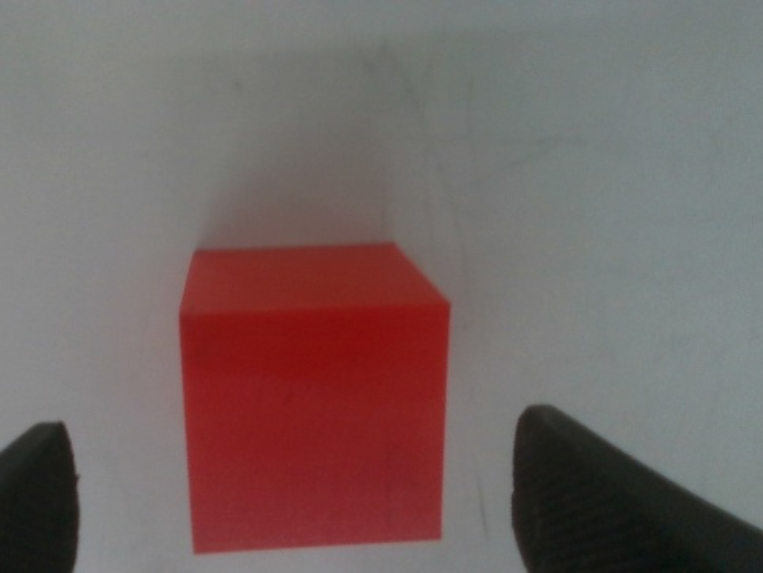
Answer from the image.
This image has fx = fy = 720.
Q1. fingertips—the red cube distance (inches)?
A1. 0.5 in

